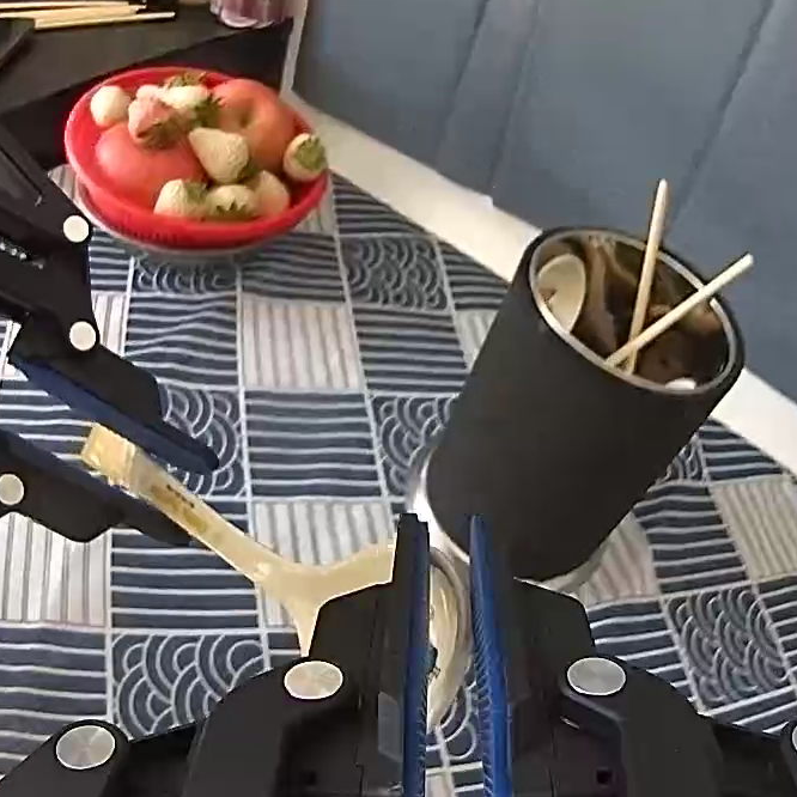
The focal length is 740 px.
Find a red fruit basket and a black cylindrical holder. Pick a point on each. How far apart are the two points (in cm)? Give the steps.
Red fruit basket: at (120, 217), depth ≈ 41.3 cm
Black cylindrical holder: at (552, 439), depth ≈ 30.0 cm
Gap across the image ≈ 26.6 cm
Depth gap = 41.3 - 30.0 = 11.3 cm
Total distance = √(gap across the image² + depth gap²) = √(26.6² + 11.3²) = 28.9 cm
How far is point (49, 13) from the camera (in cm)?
55.3
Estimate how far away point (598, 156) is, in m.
0.541
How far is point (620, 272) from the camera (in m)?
0.347
